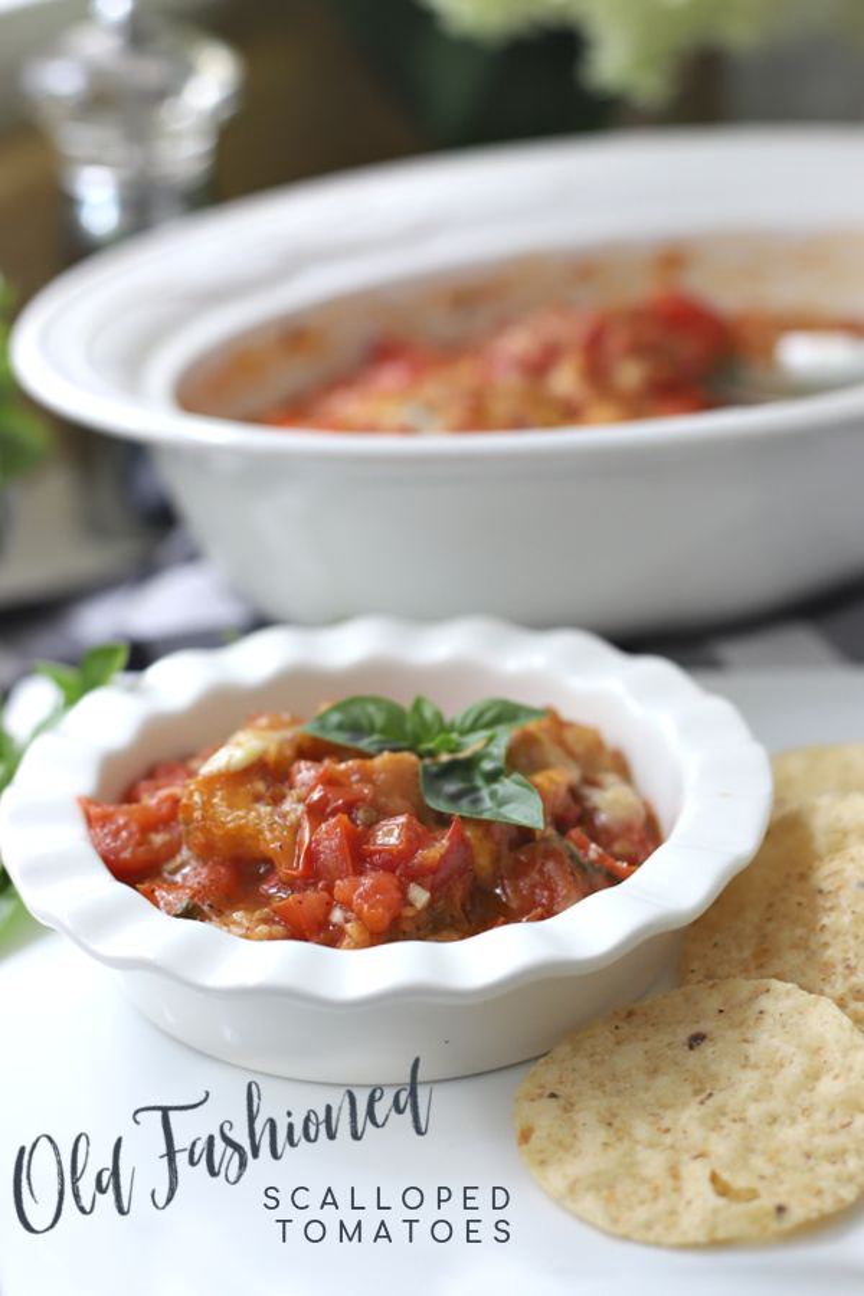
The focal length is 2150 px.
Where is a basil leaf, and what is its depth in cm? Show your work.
Position in the image: (481, 786)
Endpoints: (421, 769), (542, 804)
Size in the image = sqrt((542 - 421)^2 + (804 - 769)^2) = 126 px
True size: about 2.2 cm
Depth = focal length * true size / size in the image = 2150 * 2.2 / 126 = 37.5 cm
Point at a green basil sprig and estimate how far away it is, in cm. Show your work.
Position in the image: (444, 752)
Endpoints: (326, 709), (539, 795)
Size in the image = sqrt((539 - 326)^2 + (795 - 709)^2) = 230 px
True size: about 4.2 cm
Depth = focal length * true size / size in the image = 2150 * 4.2 / 230 = 39.3 cm
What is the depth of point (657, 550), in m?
0.48
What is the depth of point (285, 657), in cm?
44.0
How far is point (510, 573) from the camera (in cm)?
47.8
